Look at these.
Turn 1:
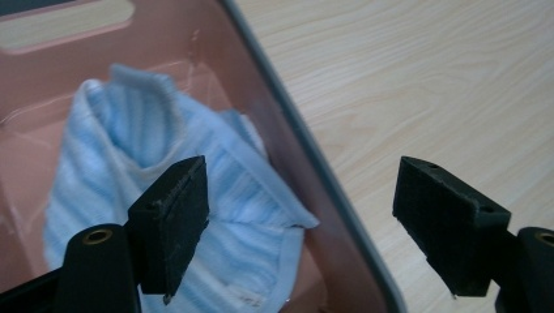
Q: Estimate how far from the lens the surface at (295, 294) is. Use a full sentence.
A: The surface at (295, 294) has a depth from the camera of 0.218 meters.
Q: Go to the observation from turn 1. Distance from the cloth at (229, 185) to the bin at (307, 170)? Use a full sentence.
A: The real-world distance between the bin at (307, 170) and the cloth at (229, 185) is approximately 0.055 meters.
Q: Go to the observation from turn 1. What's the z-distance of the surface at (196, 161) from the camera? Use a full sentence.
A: The camera sees the surface at (196, 161) at a depth of 0.090 meters.
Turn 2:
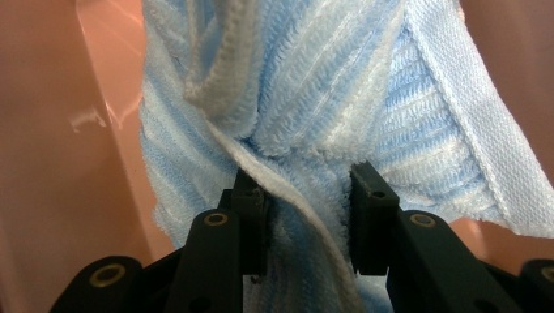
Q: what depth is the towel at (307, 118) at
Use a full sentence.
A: The camera sees the towel at (307, 118) at a depth of 0.085 meters.
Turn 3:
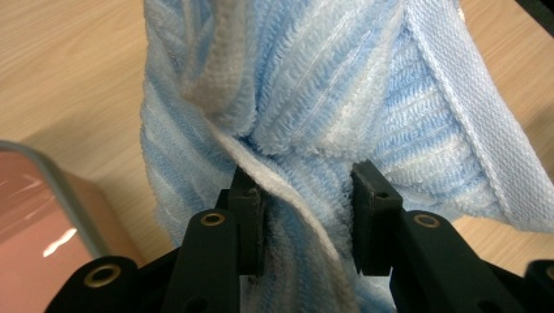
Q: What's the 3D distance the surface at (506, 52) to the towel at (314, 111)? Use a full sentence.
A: The surface at (506, 52) and the towel at (314, 111) sit about 0.389 meters from each other.
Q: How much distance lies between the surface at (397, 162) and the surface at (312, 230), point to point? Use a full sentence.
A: distance from the surface at (397, 162) to the surface at (312, 230) is roughly 0.039 meters
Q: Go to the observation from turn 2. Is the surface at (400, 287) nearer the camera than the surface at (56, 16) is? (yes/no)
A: Yes
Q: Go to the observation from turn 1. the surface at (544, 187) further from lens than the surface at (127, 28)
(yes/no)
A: Yes
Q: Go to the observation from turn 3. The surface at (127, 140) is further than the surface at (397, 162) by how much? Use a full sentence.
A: From the viewpoint, the surface at (127, 140) is farther than the surface at (397, 162) by approximately 0.177 meters.
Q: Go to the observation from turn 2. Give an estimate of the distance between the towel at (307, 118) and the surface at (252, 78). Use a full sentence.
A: The real-world distance between the towel at (307, 118) and the surface at (252, 78) is approximately 0.020 meters.
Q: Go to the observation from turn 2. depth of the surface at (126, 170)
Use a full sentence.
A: Measured from the camera, the surface at (126, 170) is 0.158 meters away.
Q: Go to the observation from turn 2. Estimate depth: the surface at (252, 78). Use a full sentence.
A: The range from the camera to the surface at (252, 78) is 0.082 meters.
